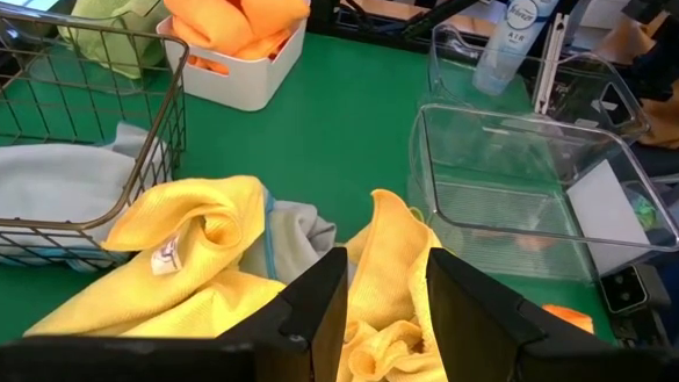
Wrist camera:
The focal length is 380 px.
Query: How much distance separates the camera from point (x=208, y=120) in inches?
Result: Looks like 18.8 inches.
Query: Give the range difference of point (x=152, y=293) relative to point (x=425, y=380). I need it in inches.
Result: 1.4 inches behind.
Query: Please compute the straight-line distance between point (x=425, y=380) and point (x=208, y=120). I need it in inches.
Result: About 15.4 inches.
